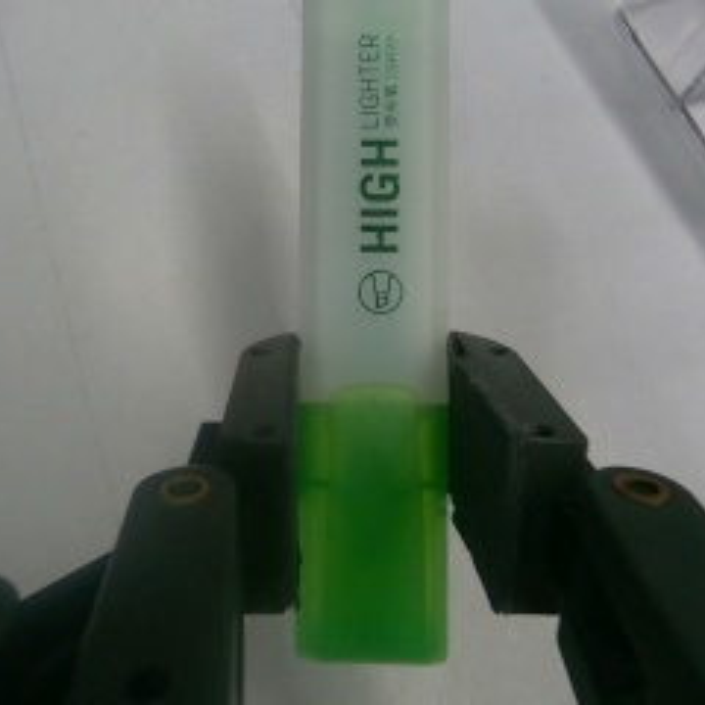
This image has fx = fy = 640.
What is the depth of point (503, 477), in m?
0.07
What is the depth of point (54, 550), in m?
0.15
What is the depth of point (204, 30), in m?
0.20
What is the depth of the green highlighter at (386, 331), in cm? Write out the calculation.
Actual size: about 1.9 cm
Edge pixels: (302, 331), (446, 332)
Apparent size = sqrt((446 - 302)^2 + (332 - 331)^2) = 144 px
Distance from the camera = focal length * actual size / apparent size = 640 * 1.9 / 144 = 8.4 cm
